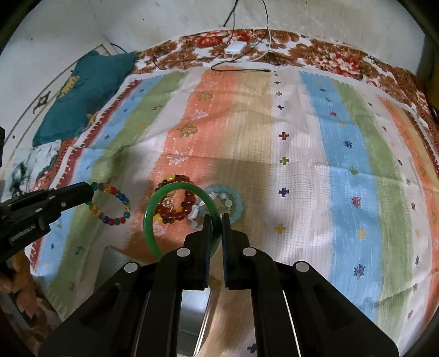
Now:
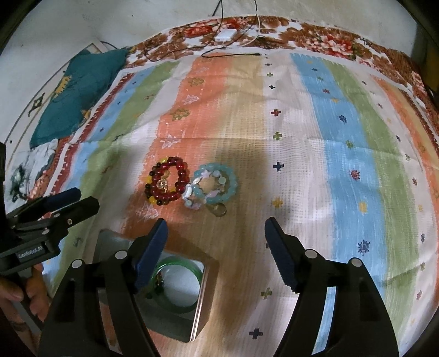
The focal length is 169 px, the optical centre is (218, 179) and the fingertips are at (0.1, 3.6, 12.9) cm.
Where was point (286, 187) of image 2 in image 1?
[289, 214]
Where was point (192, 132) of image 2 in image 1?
[199, 151]
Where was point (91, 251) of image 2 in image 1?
[94, 265]
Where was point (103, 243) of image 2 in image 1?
[107, 259]
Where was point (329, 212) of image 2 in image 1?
[329, 238]
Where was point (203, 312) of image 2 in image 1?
[206, 329]
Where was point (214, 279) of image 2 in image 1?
[216, 299]
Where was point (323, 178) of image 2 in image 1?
[326, 205]
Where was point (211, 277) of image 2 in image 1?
[215, 298]
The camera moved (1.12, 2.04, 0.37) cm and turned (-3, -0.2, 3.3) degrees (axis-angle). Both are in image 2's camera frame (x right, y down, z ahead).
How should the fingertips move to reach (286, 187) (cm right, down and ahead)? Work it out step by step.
Match in image 1: (289, 214)
Lens distortion: too large to triangulate
Depth: about 22.2 cm
Right of the camera: about 9.3 cm
Down from the camera: about 1.0 cm
From the fingertips = (right, down, depth) - fingertips = (9.3, 1.0, 22.2) - (0.1, 3.6, 12.9) = (9.2, -2.6, 9.3) cm
Between the fingers? no
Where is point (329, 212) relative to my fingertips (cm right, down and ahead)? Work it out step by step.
Match in image 1: (329, 238)
Lens distortion: too large to triangulate
Depth: about 19.1 cm
Right of the camera: about 15.1 cm
Down from the camera: about 4.4 cm
From the fingertips = (right, down, depth) - fingertips = (15.1, 4.4, 19.1) - (0.1, 3.6, 12.9) = (15.0, 0.8, 6.2) cm
Between the fingers? no
